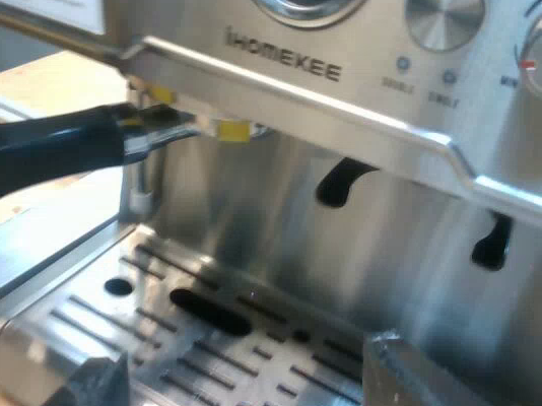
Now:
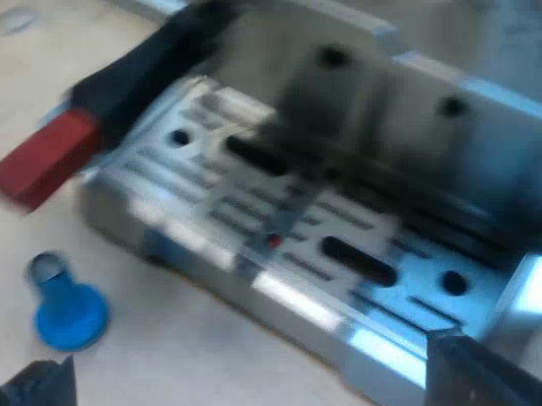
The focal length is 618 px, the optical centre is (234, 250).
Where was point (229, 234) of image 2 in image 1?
[189, 405]
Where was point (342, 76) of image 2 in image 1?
[315, 227]
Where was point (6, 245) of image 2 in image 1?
out of view
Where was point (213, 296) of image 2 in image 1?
out of view
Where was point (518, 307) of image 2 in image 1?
out of view
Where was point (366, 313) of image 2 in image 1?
out of view
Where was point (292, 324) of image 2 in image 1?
out of view
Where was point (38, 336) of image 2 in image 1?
out of view
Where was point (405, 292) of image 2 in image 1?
out of view
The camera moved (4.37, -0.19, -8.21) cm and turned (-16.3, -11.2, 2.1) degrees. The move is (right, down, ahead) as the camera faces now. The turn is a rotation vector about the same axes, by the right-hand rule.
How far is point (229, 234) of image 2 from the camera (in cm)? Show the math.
Match in image 1: (189, 405)
Lens distortion: small
With the camera's turn undone = (189, 405) rotated by (16.3, 11.2, -2.1) degrees = (313, 225)
Shift in x = 313 − 229 = 84 px
Pixels from centre = 313 − 234 = 79 px
Depth = (focal length × move right − pixels from centre × move ahead) / shift = (618 × 4.37 − 79 × (-8.21)) / 84 = (2700.66 − (-648.59)) / 84 = 3349.25 / 84 = 39.9 cm
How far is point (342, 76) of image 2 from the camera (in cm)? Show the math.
Match in image 1: (315, 227)
Lens distortion: small
With the camera's turn undone = (315, 227) rotated by (16.3, 11.2, -2.1) degrees = (447, 32)
Shift in x = 447 − 342 = 105 px
Pixels from centre = 447 − 234 = 213 px
Depth = (focal length × move right − pixels from centre × move ahead) / shift = (618 × 4.37 − 213 × (-8.21)) / 105 = (2700.66 − (-1748.73)) / 105 = 4449.39 / 105 = 42.4 cm
